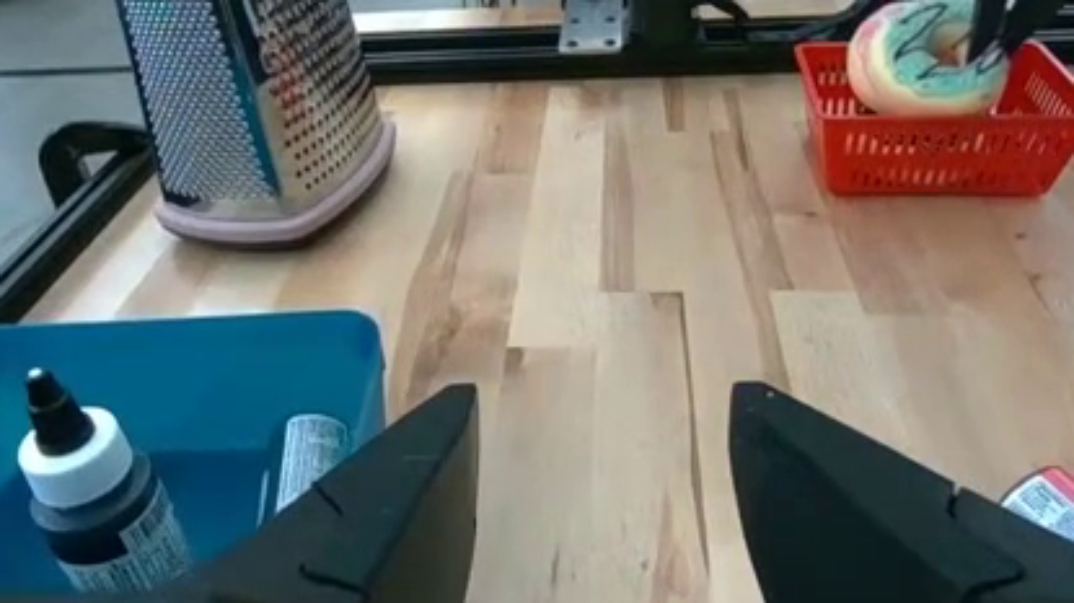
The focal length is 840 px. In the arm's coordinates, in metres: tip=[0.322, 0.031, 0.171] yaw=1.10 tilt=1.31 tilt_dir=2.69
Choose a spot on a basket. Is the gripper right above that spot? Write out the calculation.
Basket: pixel (940, 153)
Going straight down, the gripper lands: below the picture
Gap right in the picture ≈ 0.211 m
Gap up in the picture ≈ 0.349 m
Picture right, in the arm's axes = (cos(yaw), sin(yaw)) = (cos(1.10), sin(1.10)) = (0.454, 0.891)
Picture up, in the arm's axes = (-sin(yaw), cos(yaw)) = (-0.891, 0.454)
Move = gap right · picture right + gap up · picture up = 0.211 · (0.454, 0.891) + 0.349 · (-0.891, 0.454) = (-0.215, 0.346) m
New position = tip + move = (0.322, 0.031) + (-0.215, 0.346) = (0.107, 0.377) m
Length of the move = √((-0.215)² + 0.346²) = 0.407 m
Lined up (within 0.02 m)? 0.407 ≥ 0.02, so no
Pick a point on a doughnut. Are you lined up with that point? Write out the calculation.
Doughnut: pixel (930, 53)
Going straight down, the gripper lands: below the picture
Gap right in the picture ≈ 0.206 m
Gap up in the picture ≈ 0.375 m
Picture right, in the arm's axes = (cos(yaw), sin(yaw)) = (cos(1.10), sin(1.10)) = (0.454, 0.891)
Picture up, in the arm's axes = (-sin(yaw), cos(yaw)) = (-0.891, 0.454)
Move = gap right · picture right + gap up · picture up = 0.206 · (0.454, 0.891) + 0.375 · (-0.891, 0.454) = (-0.241, 0.354) m
New position = tip + move = (0.322, 0.031) + (-0.241, 0.354) = (0.081, 0.385) m
Length of the move = √((-0.241)² + 0.354²) = 0.428 m
Lined up (within 0.02 m)? 0.428 ≥ 0.02, so no
